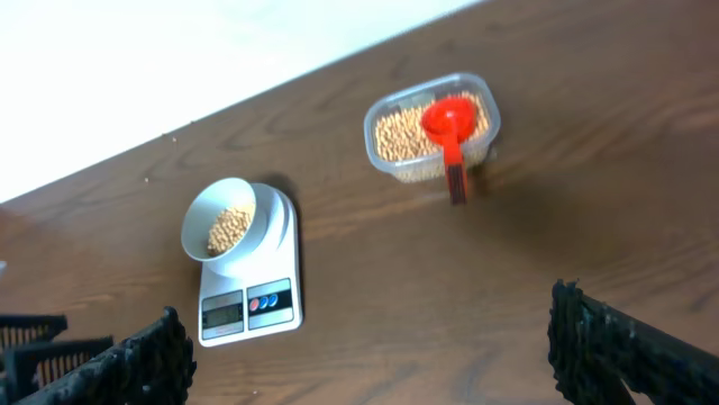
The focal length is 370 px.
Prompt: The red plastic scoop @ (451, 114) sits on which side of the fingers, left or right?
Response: right

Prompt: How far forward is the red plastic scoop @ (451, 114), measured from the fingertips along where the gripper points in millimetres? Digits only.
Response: 375

